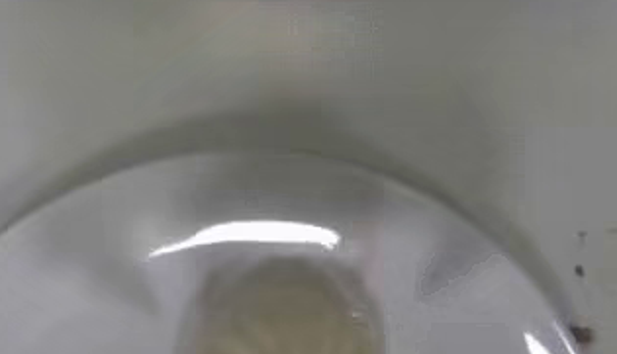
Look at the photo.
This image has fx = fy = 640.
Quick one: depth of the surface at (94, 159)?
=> Roughly 26.1cm
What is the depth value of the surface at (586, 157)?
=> Roughly 30.9cm
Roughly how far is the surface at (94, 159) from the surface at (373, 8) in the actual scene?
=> Roughly 14.0cm
